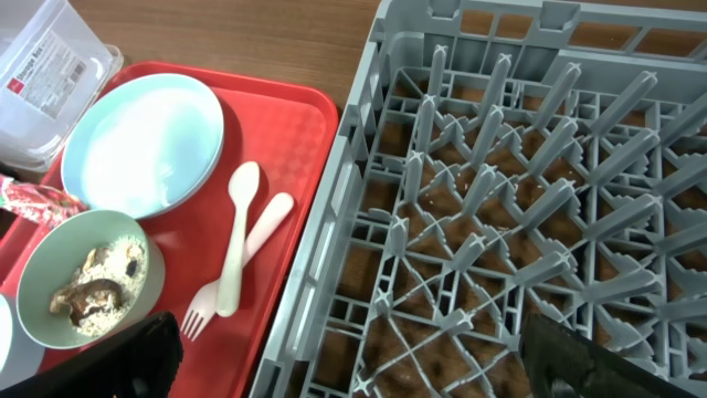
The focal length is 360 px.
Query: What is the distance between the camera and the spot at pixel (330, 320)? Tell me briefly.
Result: Roughly 300 millimeters.
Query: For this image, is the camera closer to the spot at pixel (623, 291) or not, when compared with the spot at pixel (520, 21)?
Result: yes
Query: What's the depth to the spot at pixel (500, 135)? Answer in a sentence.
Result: I'd estimate 346 millimeters.
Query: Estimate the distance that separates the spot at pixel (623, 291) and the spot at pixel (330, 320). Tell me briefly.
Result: Roughly 213 millimeters.
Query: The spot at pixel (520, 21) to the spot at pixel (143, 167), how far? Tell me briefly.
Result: Somewhere around 414 millimeters.
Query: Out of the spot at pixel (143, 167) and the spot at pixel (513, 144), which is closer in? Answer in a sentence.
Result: It looks like the spot at pixel (513, 144) is nearer.
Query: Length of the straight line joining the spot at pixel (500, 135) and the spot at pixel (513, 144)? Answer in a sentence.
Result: They're about 15 millimeters apart.
